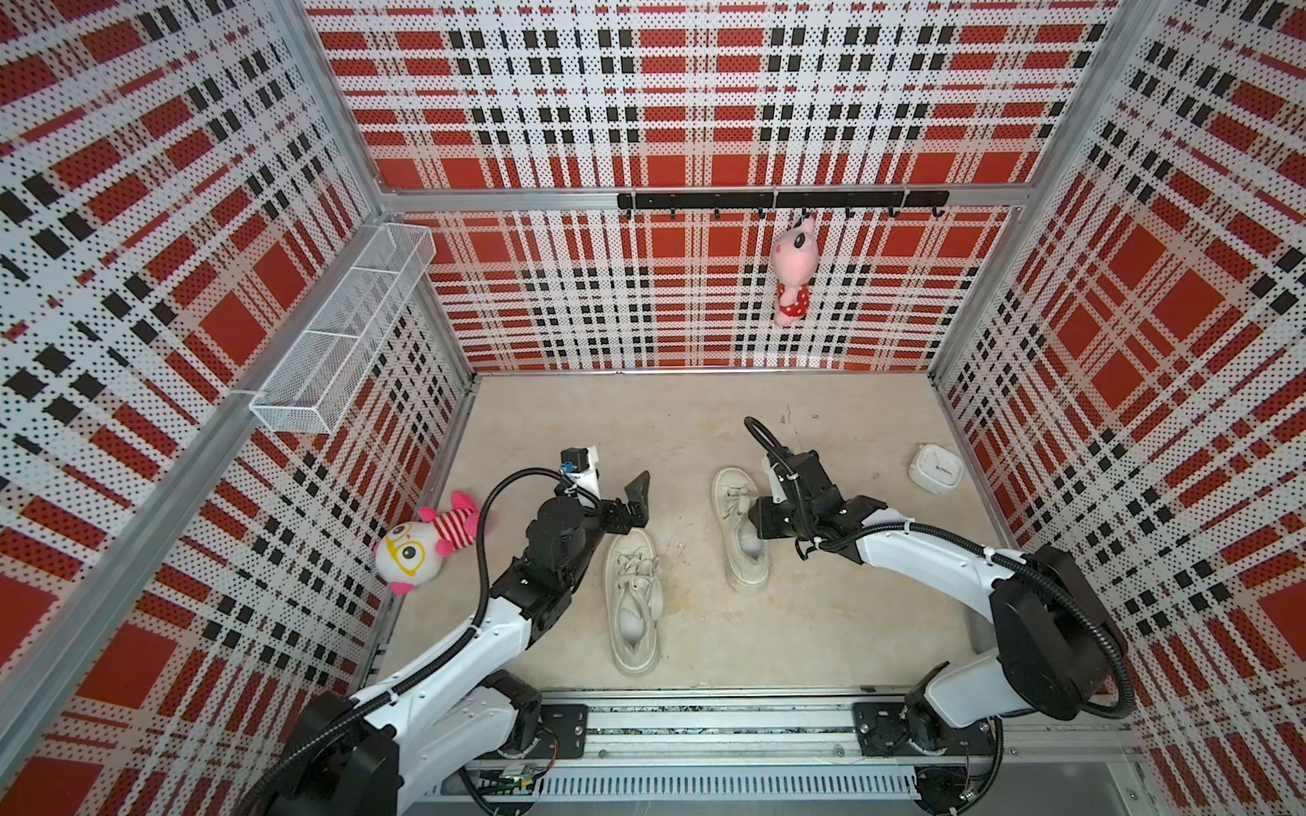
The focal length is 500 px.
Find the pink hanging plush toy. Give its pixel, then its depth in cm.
(794, 257), 92.7 cm
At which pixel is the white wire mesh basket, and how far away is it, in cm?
(310, 392), 69.6 cm
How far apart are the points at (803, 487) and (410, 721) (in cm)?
50.4
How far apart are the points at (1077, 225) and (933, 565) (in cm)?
70.1
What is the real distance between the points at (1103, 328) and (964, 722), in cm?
63.4
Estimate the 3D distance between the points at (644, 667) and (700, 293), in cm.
76.3
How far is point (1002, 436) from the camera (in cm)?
104.3
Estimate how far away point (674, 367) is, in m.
1.308
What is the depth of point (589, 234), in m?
0.994
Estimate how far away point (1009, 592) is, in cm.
45.0
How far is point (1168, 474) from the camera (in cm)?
68.6
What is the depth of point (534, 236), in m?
0.996
